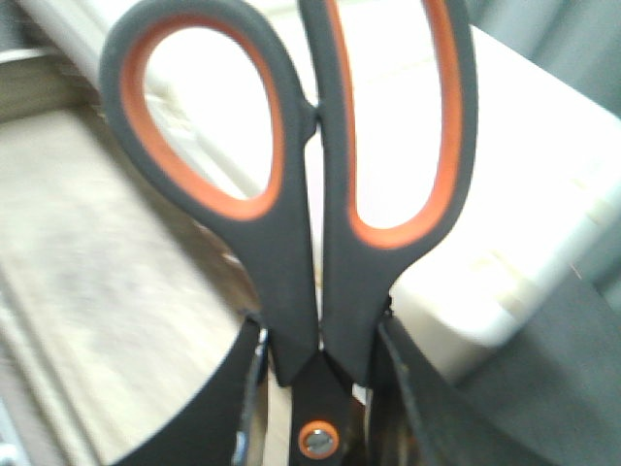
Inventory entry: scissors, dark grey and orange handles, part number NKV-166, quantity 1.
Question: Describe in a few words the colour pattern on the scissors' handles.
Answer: Dark grey with orange inner rims

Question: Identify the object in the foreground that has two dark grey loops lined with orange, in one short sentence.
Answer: It is a pair of scissors.

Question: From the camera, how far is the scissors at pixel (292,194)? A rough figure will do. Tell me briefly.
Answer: The camera is separated from the scissors at pixel (292,194) by 10 centimetres.

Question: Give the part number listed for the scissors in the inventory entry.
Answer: NKV-166

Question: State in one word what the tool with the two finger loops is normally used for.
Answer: Cutting

